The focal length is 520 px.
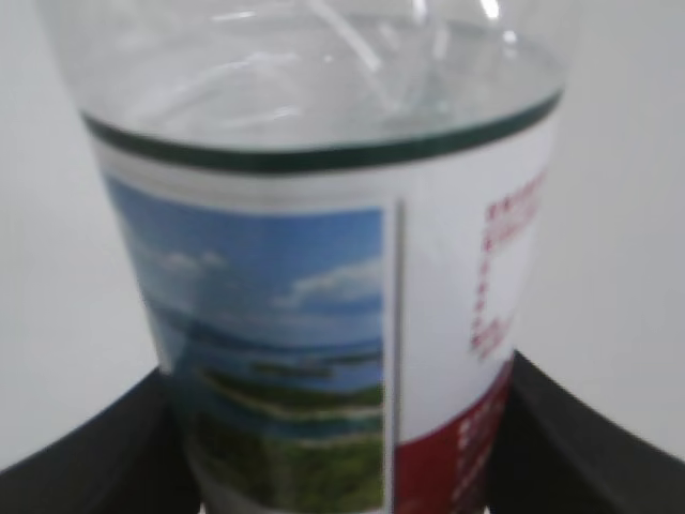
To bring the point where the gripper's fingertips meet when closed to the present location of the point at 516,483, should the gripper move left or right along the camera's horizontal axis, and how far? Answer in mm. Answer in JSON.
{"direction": "right", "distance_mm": 30}

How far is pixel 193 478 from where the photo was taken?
0.317 feet

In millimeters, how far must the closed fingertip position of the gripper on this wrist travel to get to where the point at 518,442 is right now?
45

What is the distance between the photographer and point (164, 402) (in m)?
0.085

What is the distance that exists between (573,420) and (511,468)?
1.8 cm

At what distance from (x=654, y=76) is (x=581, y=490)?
0.847ft

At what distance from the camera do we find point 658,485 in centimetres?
6.3

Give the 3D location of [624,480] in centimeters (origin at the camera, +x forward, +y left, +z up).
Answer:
(6.4, -3.4, -3.0)

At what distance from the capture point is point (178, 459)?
0.294 feet

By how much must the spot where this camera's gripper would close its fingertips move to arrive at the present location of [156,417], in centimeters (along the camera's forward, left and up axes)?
(-4.0, 2.8, -0.2)

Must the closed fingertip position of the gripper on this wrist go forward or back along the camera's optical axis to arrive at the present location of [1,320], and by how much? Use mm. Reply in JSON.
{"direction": "forward", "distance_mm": 154}

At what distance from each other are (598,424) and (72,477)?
7.3 centimetres

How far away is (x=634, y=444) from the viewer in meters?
0.074

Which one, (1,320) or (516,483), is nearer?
(516,483)

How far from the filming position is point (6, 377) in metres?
0.274

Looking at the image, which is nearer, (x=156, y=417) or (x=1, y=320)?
(x=156, y=417)

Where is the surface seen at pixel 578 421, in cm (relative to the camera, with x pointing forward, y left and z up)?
(8.1, -3.6, -2.8)

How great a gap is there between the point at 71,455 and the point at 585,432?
0.236ft

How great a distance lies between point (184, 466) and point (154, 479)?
0.047 ft

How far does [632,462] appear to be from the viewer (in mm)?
69

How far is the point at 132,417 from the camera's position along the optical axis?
81 millimetres

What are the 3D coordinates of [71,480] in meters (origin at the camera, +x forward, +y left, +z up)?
(0.064, 0.033, -0.030)

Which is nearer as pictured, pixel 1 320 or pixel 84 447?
pixel 84 447

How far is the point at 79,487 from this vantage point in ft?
0.206

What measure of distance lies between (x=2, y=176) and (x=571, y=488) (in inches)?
11.95
